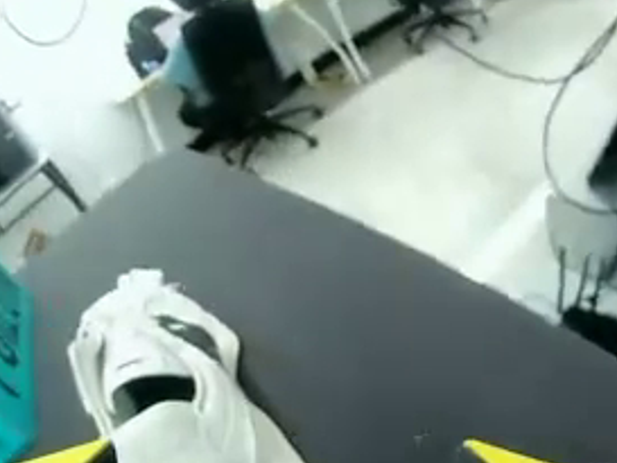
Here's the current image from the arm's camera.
Query: At what distance from the camera does pixel <270, 172> appear? Reply in plain English.
Result: It's 258 centimeters away.
Query: I'm wondering how far pixel <414, 152> is from pixel <105, 21>. Reply in plain English.
Result: ~220 centimeters
Query: Please compute the straight-line distance between pixel <482, 57> and pixel <505, 242>. Reply in plain English.
Result: Roughly 173 centimeters.
Query: Tell me the distance from the viewpoint to pixel <482, 57>. Reply in plain English.
Result: The camera is 262 centimeters from pixel <482, 57>.
Query: At what distance from the camera does pixel <586, 369> appear? Reply in plain English.
Result: 23 centimeters, roughly.
Query: Tell me the distance between pixel <310, 269> and pixel <270, 172>. Reply in plain English.
Result: Just about 219 centimeters.
Query: Compared with pixel <105, 21>, is pixel <414, 152> farther from the camera?
Result: no
Query: Which is farther away in this picture, pixel <310, 269> or pixel <505, 242>? Reply in plain English.
Result: I think pixel <505, 242>.
